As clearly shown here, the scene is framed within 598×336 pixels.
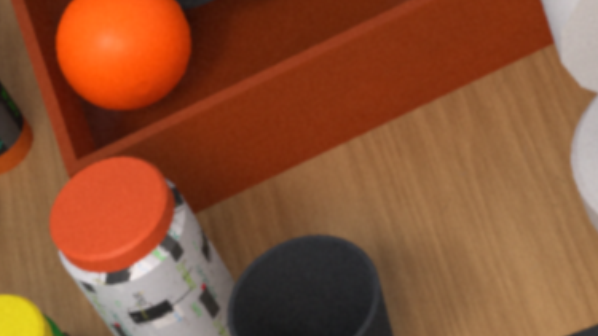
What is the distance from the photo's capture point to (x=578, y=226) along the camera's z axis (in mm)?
1082

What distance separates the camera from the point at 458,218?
3.642ft

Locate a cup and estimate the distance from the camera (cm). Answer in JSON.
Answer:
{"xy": [313, 320], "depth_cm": 106.5}

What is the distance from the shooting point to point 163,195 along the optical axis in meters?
1.00

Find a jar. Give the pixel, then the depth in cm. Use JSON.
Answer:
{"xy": [149, 274], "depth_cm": 100.1}

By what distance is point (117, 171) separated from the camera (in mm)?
1018
